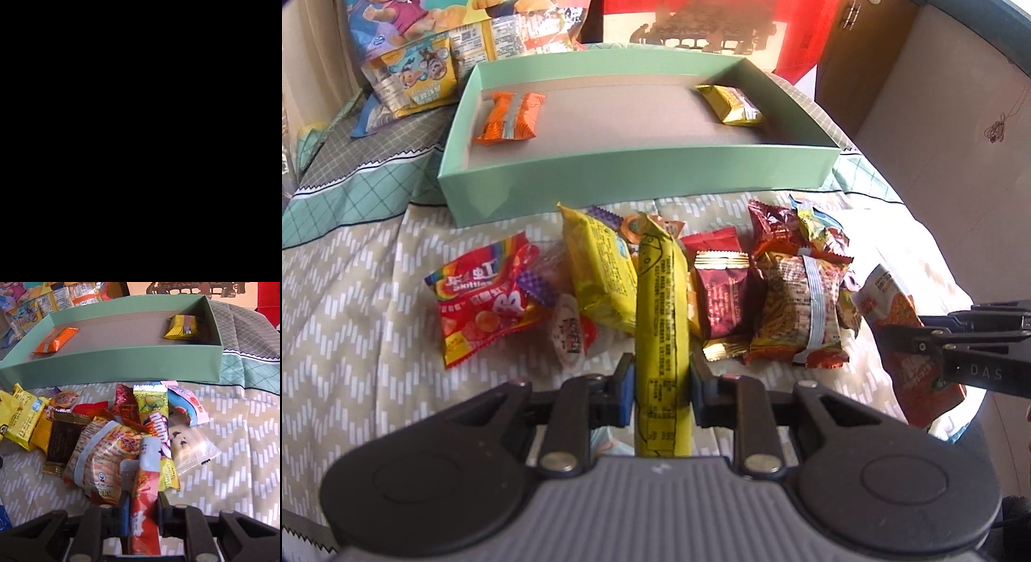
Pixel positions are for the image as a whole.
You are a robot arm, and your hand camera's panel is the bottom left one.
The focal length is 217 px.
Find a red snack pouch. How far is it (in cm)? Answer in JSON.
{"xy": [145, 514], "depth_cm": 11.3}
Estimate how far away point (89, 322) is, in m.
0.456
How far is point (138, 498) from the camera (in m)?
0.118
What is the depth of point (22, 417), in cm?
24.9
